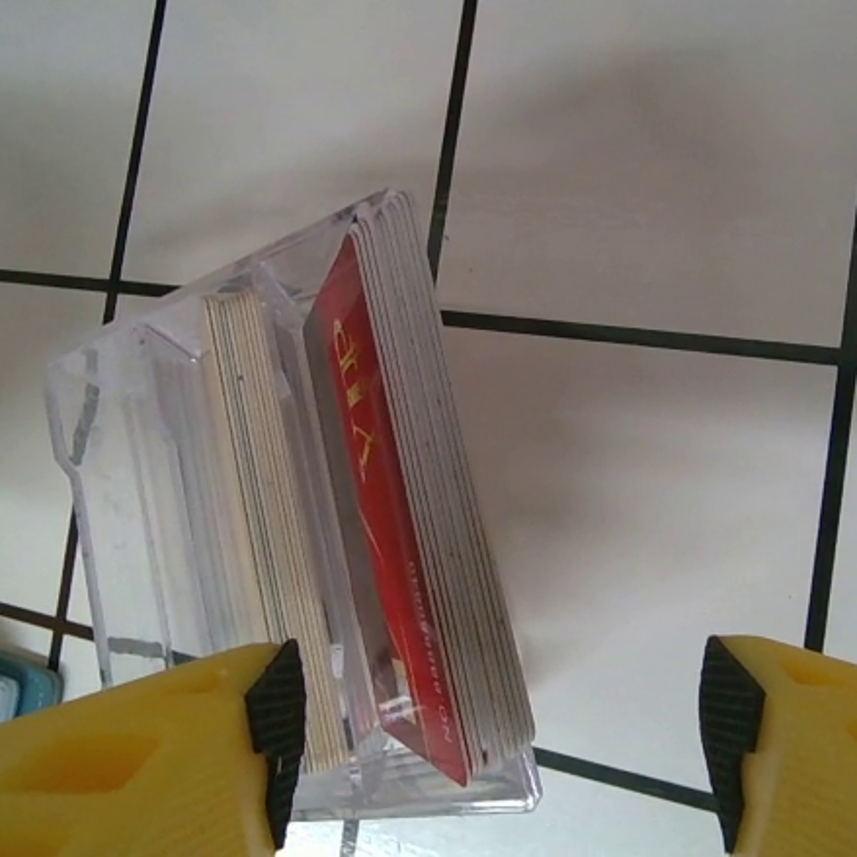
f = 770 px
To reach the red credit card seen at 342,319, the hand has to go left.
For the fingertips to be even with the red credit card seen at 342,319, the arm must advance 5.6 cm.
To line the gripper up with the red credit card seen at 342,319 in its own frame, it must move 2.5 cm up.
